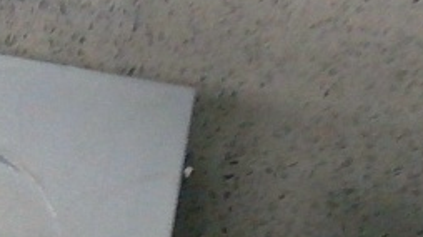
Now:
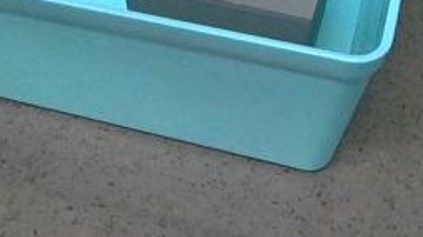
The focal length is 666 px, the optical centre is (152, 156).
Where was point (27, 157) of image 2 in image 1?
out of view
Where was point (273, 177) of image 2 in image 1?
out of view
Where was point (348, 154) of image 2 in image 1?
out of view
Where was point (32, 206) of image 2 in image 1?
out of view
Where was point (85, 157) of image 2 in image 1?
out of view
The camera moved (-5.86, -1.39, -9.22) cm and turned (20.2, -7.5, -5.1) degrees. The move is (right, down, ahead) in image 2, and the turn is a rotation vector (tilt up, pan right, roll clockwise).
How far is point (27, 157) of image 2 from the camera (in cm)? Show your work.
Same point in image 1: out of view, so can't triangulate
Depth by eye ≈ 35.6 cm
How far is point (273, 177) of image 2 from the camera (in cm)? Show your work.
Same point in image 1: out of view, so can't triangulate
Depth by eye ≈ 34.0 cm
